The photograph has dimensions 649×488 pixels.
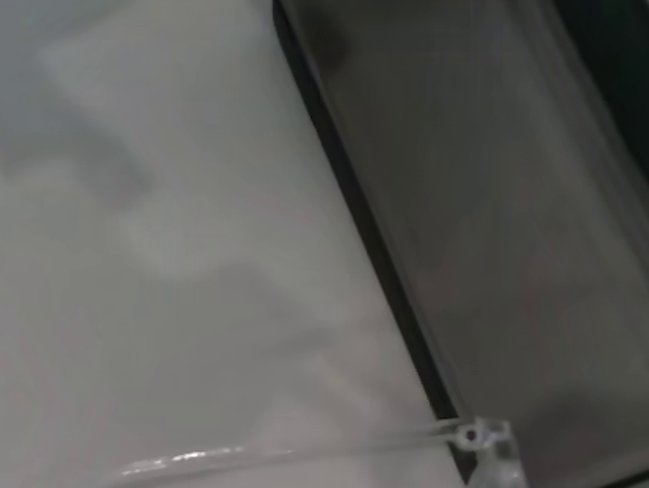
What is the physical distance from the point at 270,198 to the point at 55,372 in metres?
0.075

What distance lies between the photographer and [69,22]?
0.939 feet

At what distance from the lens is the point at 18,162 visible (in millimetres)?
267

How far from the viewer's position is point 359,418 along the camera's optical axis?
0.810 feet

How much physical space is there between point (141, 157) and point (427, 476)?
0.118 metres

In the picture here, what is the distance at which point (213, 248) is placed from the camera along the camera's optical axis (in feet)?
0.858

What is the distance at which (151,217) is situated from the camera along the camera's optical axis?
0.864ft

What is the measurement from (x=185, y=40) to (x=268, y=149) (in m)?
0.044

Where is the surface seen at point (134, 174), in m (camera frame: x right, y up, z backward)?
(-0.053, 0.019, -0.268)

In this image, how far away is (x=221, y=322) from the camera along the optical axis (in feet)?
0.833

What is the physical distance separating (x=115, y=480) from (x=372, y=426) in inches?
2.62

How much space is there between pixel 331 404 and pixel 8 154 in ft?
0.374

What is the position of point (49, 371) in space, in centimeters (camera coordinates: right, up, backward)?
(-7.1, -3.3, -24.5)

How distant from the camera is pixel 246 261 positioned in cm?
26.1

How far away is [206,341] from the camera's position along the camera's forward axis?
0.251m

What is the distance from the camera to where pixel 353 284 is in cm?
26.2

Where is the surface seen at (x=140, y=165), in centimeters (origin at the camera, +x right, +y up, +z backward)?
(-5.2, 2.2, -26.9)

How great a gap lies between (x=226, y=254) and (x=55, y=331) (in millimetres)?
49
